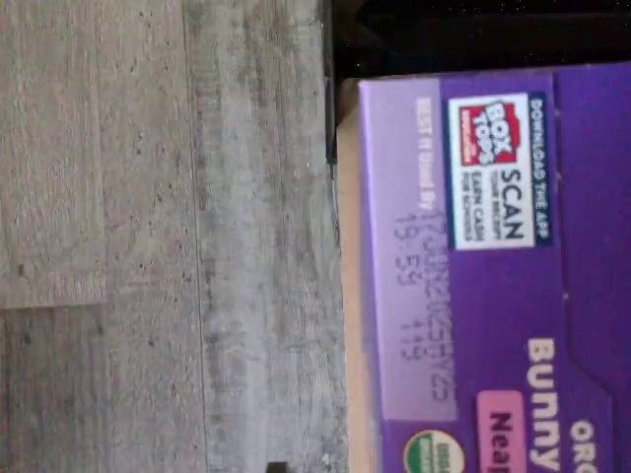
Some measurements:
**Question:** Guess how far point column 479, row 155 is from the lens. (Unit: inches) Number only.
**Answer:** 3.8

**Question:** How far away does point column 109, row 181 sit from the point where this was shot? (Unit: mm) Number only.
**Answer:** 373

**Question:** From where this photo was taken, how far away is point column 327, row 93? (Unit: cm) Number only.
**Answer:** 36.5

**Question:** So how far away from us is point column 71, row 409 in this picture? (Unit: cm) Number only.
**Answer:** 37.0

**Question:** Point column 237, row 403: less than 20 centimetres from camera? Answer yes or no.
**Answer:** no

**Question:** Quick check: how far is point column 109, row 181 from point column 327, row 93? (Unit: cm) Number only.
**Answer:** 14.6

